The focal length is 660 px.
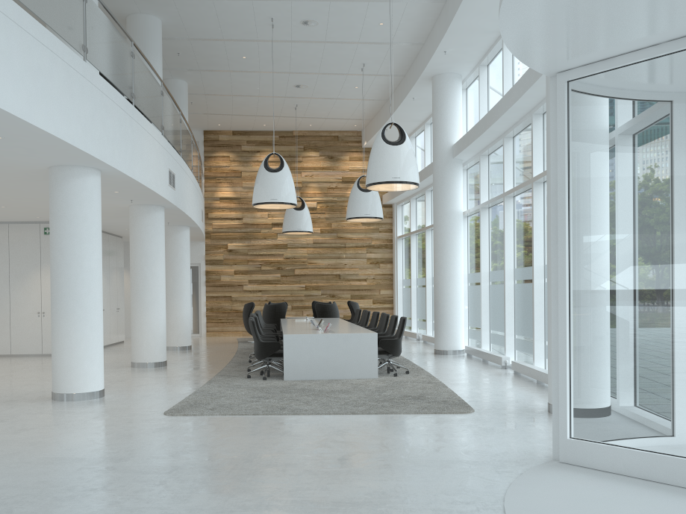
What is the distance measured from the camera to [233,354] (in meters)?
15.0

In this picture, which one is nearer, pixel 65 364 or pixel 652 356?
pixel 652 356

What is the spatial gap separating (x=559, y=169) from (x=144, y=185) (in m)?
7.02

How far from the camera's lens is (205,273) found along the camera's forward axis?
21.5 meters

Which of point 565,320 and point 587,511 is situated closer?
point 587,511

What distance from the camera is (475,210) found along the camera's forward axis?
14226 millimetres

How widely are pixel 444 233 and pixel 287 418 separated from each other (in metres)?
8.15

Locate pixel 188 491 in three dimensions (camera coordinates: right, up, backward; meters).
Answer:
(-1.09, -1.65, -4.57)

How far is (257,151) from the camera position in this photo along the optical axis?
21.8 m

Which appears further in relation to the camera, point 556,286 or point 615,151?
point 556,286

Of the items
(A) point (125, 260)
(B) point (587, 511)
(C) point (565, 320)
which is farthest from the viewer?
(A) point (125, 260)

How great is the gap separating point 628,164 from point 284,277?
1726cm

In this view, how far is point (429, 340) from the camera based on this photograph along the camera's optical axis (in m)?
17.3

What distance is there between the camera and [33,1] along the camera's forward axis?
6903 millimetres

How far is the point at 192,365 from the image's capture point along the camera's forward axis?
1272 cm

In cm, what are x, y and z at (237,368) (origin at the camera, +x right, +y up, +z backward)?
(-193, -205, -1199)

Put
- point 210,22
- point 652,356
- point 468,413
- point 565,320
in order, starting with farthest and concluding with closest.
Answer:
point 210,22, point 468,413, point 565,320, point 652,356

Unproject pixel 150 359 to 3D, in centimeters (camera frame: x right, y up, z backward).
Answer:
(-366, -194, -1245)

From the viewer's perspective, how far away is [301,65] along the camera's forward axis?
15746 millimetres

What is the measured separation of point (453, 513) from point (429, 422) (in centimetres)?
290

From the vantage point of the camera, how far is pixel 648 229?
4830 mm

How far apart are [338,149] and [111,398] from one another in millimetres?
14580

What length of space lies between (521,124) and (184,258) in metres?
8.88
